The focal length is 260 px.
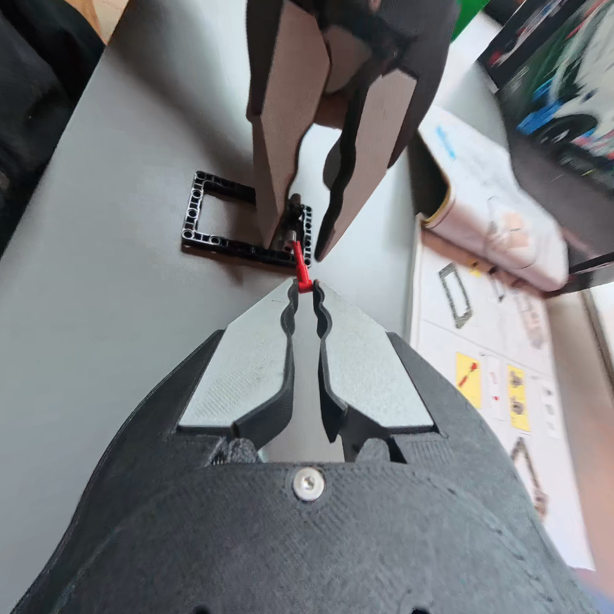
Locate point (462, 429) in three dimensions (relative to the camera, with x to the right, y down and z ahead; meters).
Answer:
(0.039, 0.030, 0.064)

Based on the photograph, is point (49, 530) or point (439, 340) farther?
point (439, 340)

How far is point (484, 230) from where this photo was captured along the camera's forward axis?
0.793 feet

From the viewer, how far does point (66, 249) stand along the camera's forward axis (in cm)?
14.0

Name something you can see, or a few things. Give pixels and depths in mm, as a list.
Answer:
- printed box (564, 83): 354 mm
- red pin (300, 265): 150 mm

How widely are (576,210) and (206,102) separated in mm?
411

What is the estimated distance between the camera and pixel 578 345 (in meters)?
0.321

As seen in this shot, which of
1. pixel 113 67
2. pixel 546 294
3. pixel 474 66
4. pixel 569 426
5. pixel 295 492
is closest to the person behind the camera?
pixel 295 492

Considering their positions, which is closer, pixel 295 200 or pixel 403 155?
pixel 295 200

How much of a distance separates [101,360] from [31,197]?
0.099 meters

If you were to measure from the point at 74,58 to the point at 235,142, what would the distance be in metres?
0.107

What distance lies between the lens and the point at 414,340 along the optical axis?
21.1cm

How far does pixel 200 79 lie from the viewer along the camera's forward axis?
8.31 inches

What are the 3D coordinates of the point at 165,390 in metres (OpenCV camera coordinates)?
(-0.040, 0.024, 0.073)

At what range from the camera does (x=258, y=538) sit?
4.3cm

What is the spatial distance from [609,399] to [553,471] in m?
0.170

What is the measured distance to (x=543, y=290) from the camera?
30.2cm

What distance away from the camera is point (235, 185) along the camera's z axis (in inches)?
7.35
